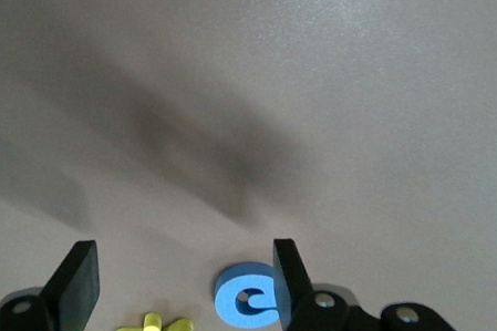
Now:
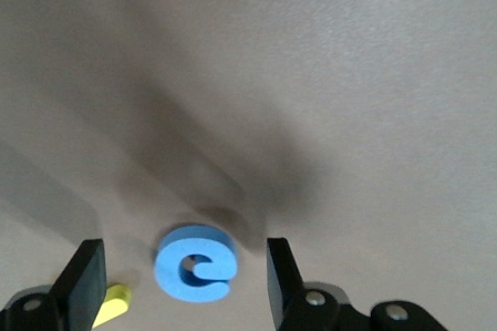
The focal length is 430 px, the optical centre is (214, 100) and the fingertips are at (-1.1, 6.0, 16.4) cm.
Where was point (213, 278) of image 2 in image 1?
[265, 306]
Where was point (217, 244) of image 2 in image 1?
[266, 277]
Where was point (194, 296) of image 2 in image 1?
[250, 323]
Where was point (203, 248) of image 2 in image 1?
[255, 283]
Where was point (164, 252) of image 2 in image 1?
[222, 289]
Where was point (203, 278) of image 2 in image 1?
[256, 307]
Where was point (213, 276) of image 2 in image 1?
[265, 304]
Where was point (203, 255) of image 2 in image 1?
[256, 288]
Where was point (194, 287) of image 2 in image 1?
[250, 315]
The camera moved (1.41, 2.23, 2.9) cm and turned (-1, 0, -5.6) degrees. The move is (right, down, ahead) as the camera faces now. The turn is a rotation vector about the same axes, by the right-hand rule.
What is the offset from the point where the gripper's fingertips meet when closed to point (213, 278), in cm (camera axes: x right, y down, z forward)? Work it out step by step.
Same point in image 1: (265, 306)
Lens distortion: small
With the camera's turn undone = (265, 306) rotated by (1, 0, 5.6) degrees = (245, 301)
Disparity in x = 245 − 213 = 32 px
Pixels from centre = 245 − 214 = 31 px
Depth = (focal length × move right − pixels from centre × move ahead) / disparity = (430 × 1.41 − 31 × 2.9) / 32 = (606.3 − 89.9) / 32 = 516.4 / 32 = 16.1 cm
Right of the camera = (x − centre x) × depth / focal length = (213 − 214) × 16.1 / 430 = 0.0 cm
Down from the camera = (y − centre y) × depth / focal length = (278 − 100) × 16.1 / 430 = 6.7 cm
Offset = (right, down, depth) − fingertips = (0.0, 6.7, 16.1) − (-1.1, 6.0, 16.4) = (1.1, 0.7, -0.3) cm
Between the fingers? yes
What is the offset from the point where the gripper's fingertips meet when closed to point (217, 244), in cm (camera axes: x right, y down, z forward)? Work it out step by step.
Same point in image 1: (266, 277)
Lens distortion: small
With the camera's turn undone = (266, 277) rotated by (1, 0, 5.6) degrees = (249, 272)
Disparity in x = 249 − 217 = 32 px
Pixels from centre = 249 − 214 = 35 px
Depth = (focal length × move right − pixels from centre × move ahead) / disparity = (430 × 1.41 − 35 × 2.9) / 32 = (606.3 − 101.5) / 32 = 504.8 / 32 = 15.8 cm
Right of the camera = (x − centre x) × depth / focal length = (217 − 214) × 15.8 / 430 = 0.1 cm
Down from the camera = (y − centre y) × depth / focal length = (244 − 100) × 15.8 / 430 = 5.3 cm
Offset = (right, down, depth) − fingertips = (0.1, 5.3, 15.8) − (-1.1, 6.0, 16.4) = (1.2, -0.7, -0.6) cm
Between the fingers? yes
